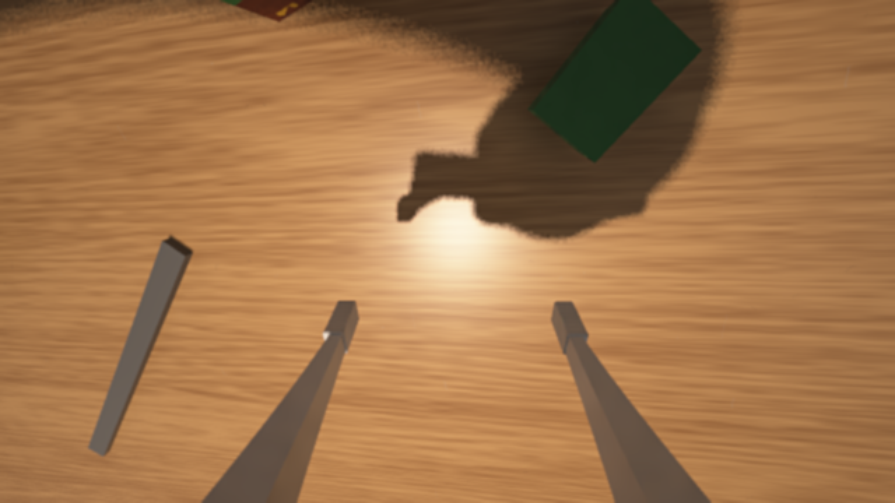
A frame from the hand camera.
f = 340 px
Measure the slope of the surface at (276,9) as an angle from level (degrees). 90°
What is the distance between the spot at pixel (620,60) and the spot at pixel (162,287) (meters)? 0.26 meters
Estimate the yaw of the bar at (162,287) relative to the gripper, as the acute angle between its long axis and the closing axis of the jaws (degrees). 53°
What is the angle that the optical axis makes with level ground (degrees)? 65°
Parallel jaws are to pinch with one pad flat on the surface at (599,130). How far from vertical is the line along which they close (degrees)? 0°
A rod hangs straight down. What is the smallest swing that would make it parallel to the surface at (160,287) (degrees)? 90°
